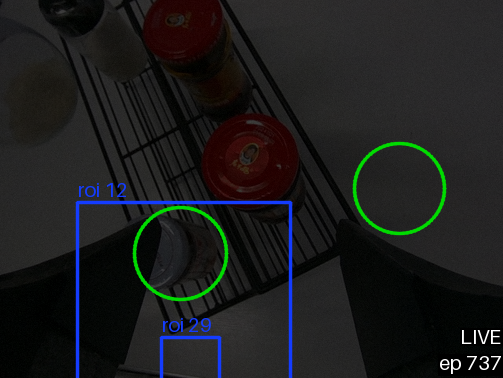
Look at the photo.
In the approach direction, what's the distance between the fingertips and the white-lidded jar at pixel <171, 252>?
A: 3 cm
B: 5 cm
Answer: A
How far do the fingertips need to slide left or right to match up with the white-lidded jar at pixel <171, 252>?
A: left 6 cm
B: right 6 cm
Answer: A
